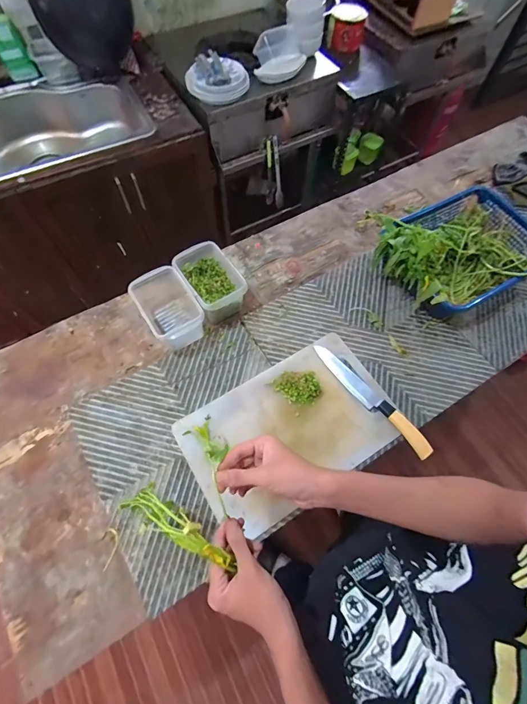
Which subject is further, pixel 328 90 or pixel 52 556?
pixel 328 90

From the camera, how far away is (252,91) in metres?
1.225

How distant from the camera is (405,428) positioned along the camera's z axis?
0.637m

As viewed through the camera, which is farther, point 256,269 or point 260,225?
point 260,225

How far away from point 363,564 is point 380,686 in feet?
0.486

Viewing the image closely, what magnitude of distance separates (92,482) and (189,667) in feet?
3.582

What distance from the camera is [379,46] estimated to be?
56.95 inches

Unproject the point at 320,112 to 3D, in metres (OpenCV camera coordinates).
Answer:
(0.238, -1.003, 1.417)

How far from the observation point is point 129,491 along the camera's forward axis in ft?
1.977

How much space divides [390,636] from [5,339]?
1.811 metres

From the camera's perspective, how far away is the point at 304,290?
31.22 inches

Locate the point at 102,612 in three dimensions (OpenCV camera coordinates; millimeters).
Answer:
(-257, 418, 537)

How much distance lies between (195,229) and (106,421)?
1067 mm

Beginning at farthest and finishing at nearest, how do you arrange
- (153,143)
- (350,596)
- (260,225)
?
(260,225), (153,143), (350,596)

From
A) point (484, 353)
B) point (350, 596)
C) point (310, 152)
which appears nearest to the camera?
point (350, 596)

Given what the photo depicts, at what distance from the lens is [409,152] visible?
7.034ft

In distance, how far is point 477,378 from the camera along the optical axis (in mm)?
718

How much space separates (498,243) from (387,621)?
824 mm

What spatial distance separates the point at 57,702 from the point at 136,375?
1291mm

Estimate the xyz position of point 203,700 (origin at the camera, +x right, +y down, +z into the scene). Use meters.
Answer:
(-0.209, 1.225, 1.178)

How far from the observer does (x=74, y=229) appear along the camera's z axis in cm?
128.2

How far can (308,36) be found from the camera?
123.3 cm

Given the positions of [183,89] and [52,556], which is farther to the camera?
[183,89]
